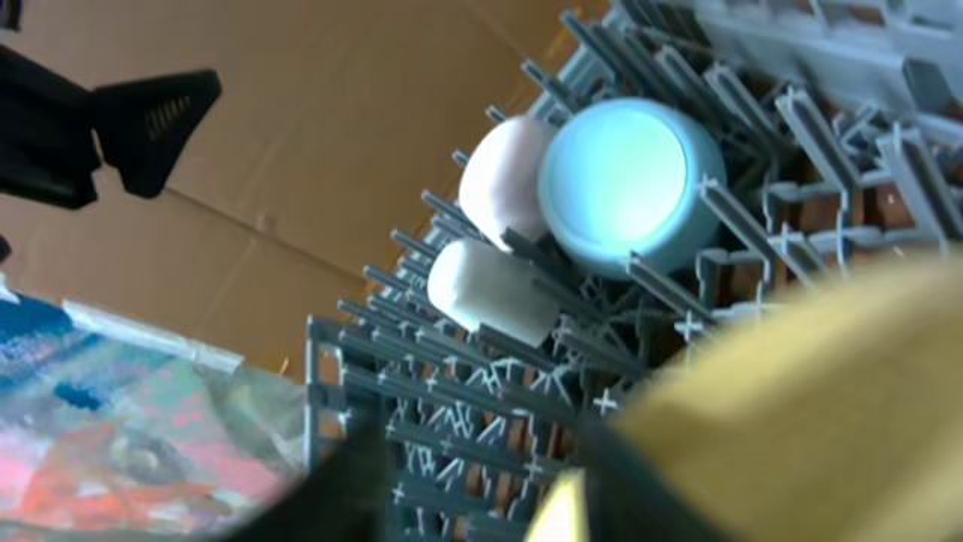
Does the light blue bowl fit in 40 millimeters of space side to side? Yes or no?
no
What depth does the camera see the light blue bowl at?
285 millimeters
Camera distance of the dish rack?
290 millimeters
